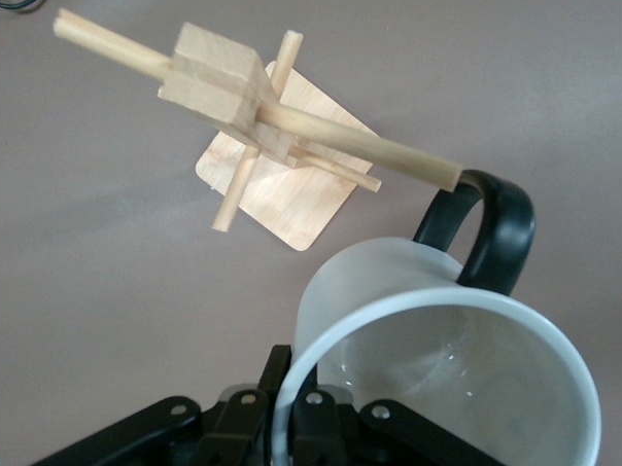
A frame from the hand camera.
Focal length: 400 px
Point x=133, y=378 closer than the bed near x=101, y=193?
The camera can't see the bed from here.
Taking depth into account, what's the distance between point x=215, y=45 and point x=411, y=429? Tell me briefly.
About 0.122 metres.
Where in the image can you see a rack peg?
x=365, y=146
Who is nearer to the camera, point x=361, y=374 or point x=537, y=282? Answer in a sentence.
It looks like point x=361, y=374 is nearer.
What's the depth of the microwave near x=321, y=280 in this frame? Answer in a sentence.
I can't spot any microwave.
